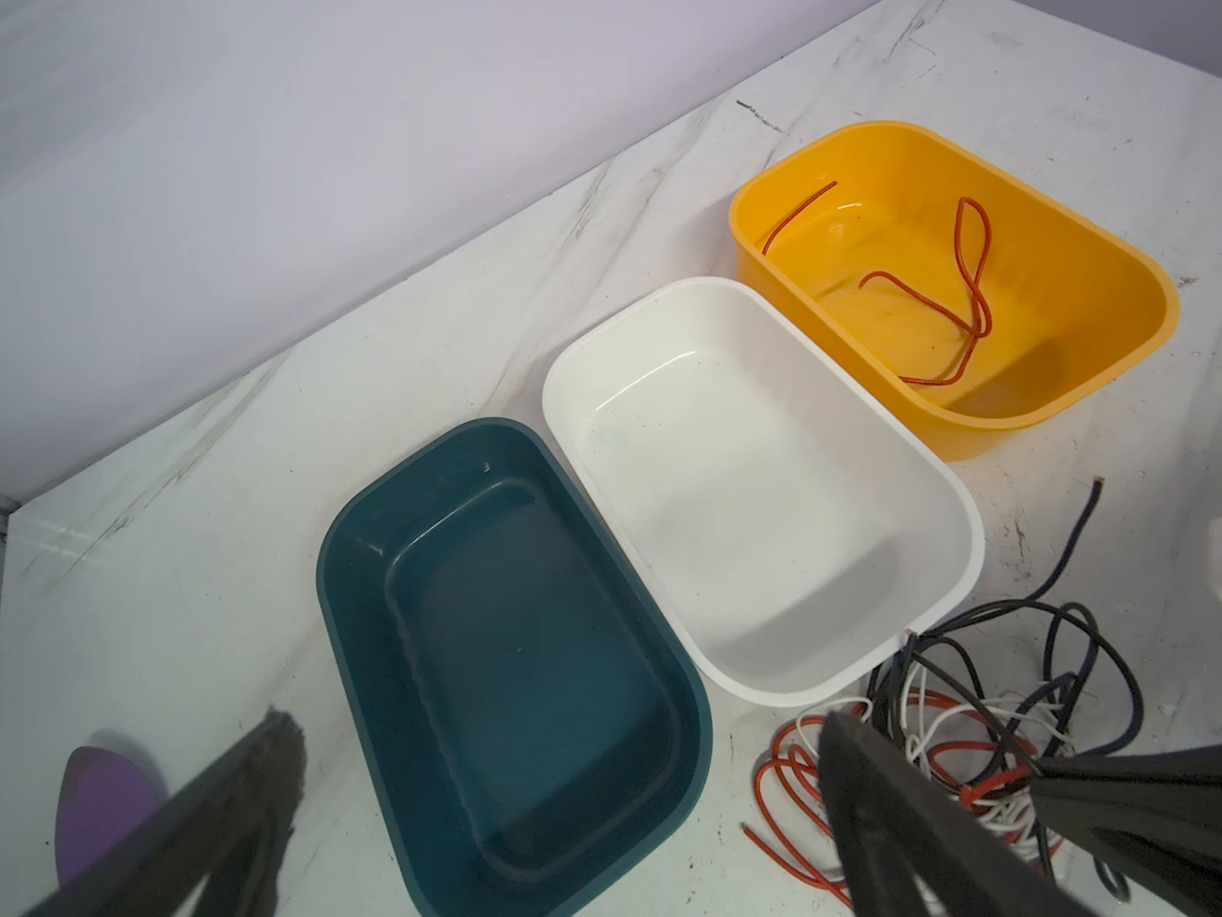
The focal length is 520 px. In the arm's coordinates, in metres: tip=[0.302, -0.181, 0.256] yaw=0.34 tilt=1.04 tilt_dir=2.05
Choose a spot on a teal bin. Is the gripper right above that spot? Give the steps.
Teal bin: at (354, 556)
Going straight down, the gripper lands at: (658, 781)
Error right in the image ≈ -0.186 m
Error up in the image ≈ 0.123 m
Image right, in the arm's axes = (cos(yaw), sin(yaw)) = (cos(0.34), sin(0.34)) = (0.943, 0.333)
Image up, in the arm's axes = (-sin(yaw), cos(yaw)) = (-0.333, 0.943)
Move = error right × image right + error up × image up = -0.186 × (0.943, 0.333) + 0.123 × (-0.333, 0.943) = (-0.216, 0.054) m
Target = tip + move = (0.302, -0.181) + (-0.216, 0.054) = (0.086, -0.127) m
Distance to move = √((-0.216)² + 0.054²) = 0.223 m
Lined up (within 0.02 m)? 0.223 ≥ 0.02, so no
